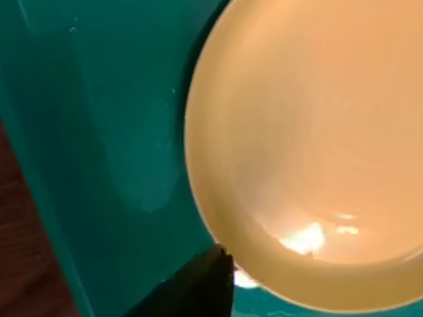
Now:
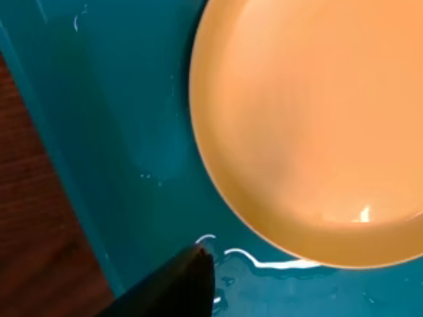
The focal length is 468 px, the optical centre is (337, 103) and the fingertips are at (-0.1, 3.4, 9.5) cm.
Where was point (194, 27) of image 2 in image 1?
[195, 53]
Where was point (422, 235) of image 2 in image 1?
[414, 280]
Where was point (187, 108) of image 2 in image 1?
[180, 137]
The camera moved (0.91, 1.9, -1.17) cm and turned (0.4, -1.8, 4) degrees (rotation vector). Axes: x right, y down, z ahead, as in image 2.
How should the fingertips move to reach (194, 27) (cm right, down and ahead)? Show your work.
In image 1: (195, 53)
Lens distortion: small
With the camera's turn undone = (195, 53) rotated by (-0.4, 1.8, -4) degrees = (208, 66)
Shift in y = 66 - 27 = 39 px
Pixels from centre = 66 - 103 = -37 px
Depth = (focal length * move down - pixels from centre * move ahead) / shift = (468 * 1.9 - (-37) * (-1.17)) / 39 = (889.2 - 43.29) / 39 = 845.91 / 39 = 21.7 cm
Right of the camera = (x - centre x) * depth / focal length = (194 - 337) * 21.7 / 468 = -6.6 cm
Down from the camera = (y - centre y) * depth / focal length = (27 - 103) * 21.7 / 468 = -3.5 cm
From the fingertips = (right, down, depth) - fingertips = (-6.6, -3.5, 21.7) - (-0.1, 3.4, 9.5) = (-6.5, -6.9, 12.2) cm
Between the fingers? no
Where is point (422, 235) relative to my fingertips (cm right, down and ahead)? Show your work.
In image 1: (414, 280)
Lens distortion: small
With the camera's turn undone = (414, 280) rotated by (-0.4, 1.8, -4) degrees = (442, 278)
Shift in y = 278 - 235 = 43 px
Pixels from centre = 278 - 103 = 175 px
Depth = (focal length * move down - pixels from centre * move ahead) / shift = (468 * 1.9 - 175 * (-1.17)) / 43 = (889.2 - (-204.75)) / 43 = 1093.95 / 43 = 25.4 cm
Right of the camera = (x - centre x) * depth / focal length = (422 - 337) * 25.4 / 468 = 4.6 cm
Down from the camera = (y - centre y) * depth / focal length = (235 - 103) * 25.4 / 468 = 7.2 cm
From the fingertips = (right, down, depth) - fingertips = (4.6, 7.2, 25.4) - (-0.1, 3.4, 9.5) = (4.7, 3.8, 15.9) cm
Between the fingers? no
